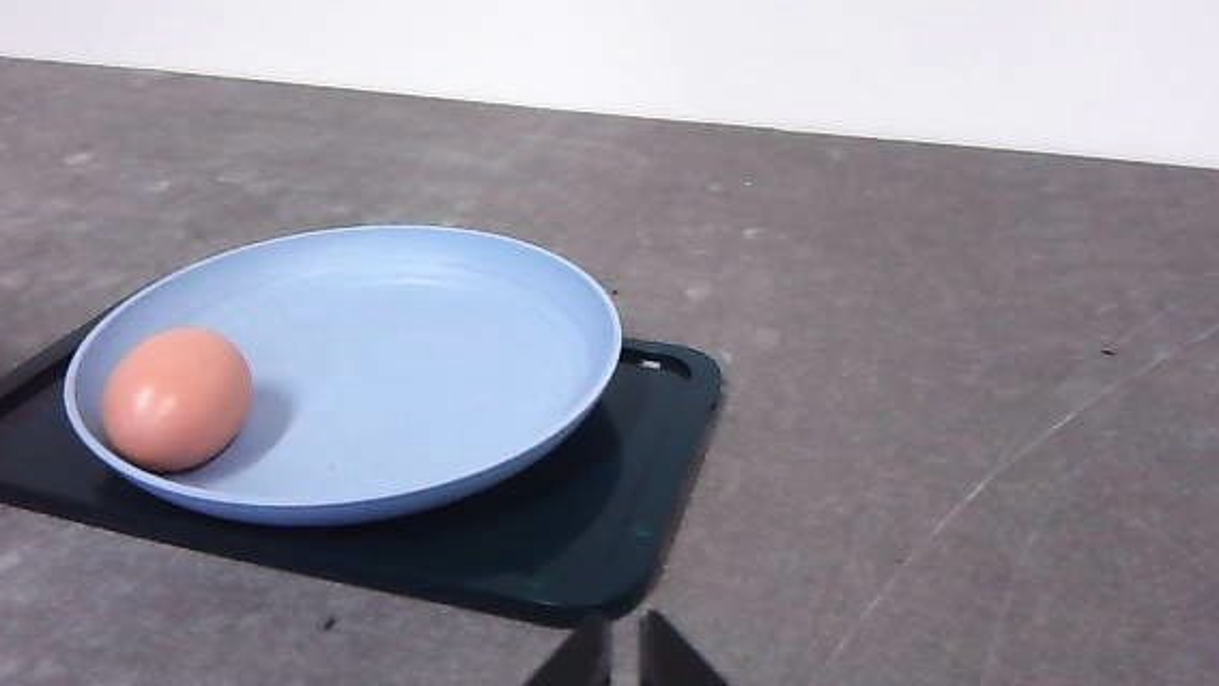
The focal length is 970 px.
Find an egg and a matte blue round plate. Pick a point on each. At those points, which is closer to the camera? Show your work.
Egg: pixel (179, 394), depth ≈ 31.8 cm
Matte blue round plate: pixel (426, 358), depth ≈ 39.8 cm
Depths: 31.8 < 39.8
Answer: egg
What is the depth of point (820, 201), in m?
0.591
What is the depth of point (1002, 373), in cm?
42.0
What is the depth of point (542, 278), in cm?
42.2
